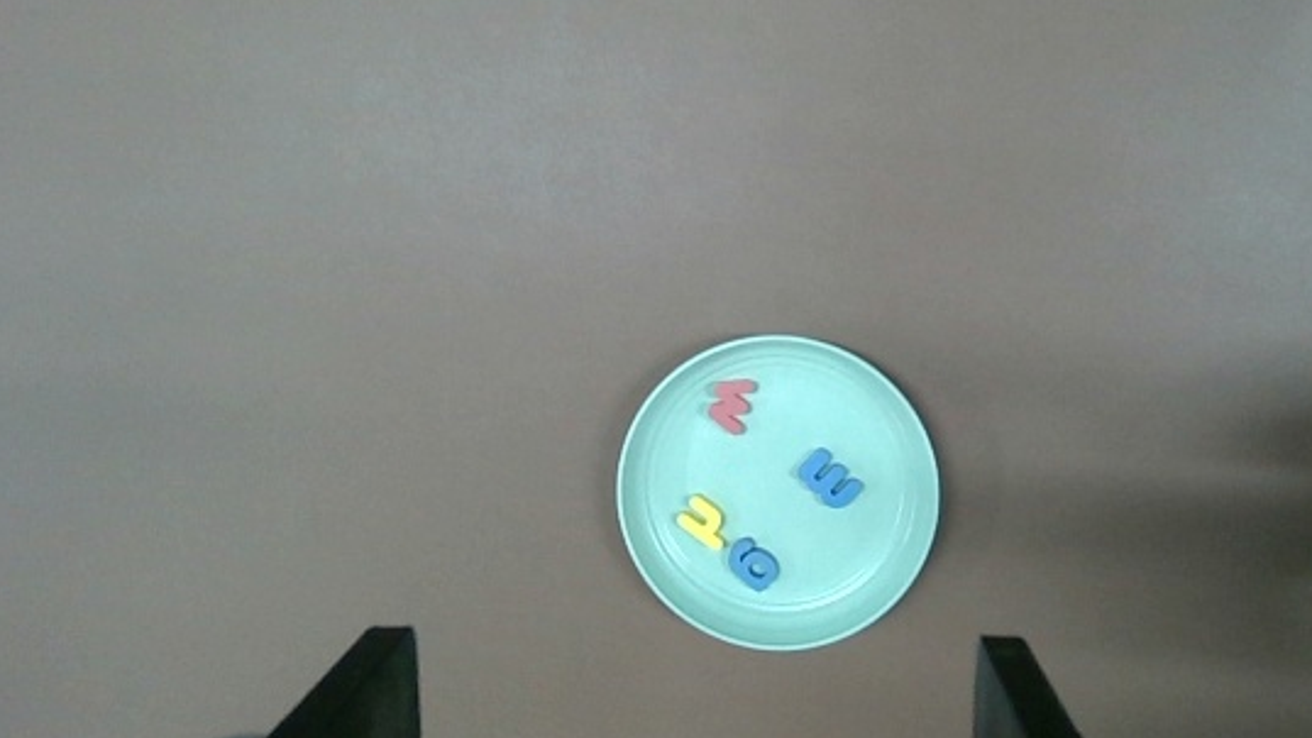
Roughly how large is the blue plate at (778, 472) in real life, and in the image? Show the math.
Actual span ≈ 19.7 cm
Edge pixels: (619, 492), (936, 492)
Apparent span = 936 - 619 = 317 px
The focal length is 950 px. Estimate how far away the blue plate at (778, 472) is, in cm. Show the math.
Depth = focal length · actual span / apparent span = 950 · 19.7 / 317 = 59.0 cm
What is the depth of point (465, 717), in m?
0.637
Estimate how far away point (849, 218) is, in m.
0.590
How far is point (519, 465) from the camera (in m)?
0.618
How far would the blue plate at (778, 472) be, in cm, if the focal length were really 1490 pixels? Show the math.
Depth = focal length · actual span / apparent span = 1490 · 19.7 / 317 = 92.6 cm
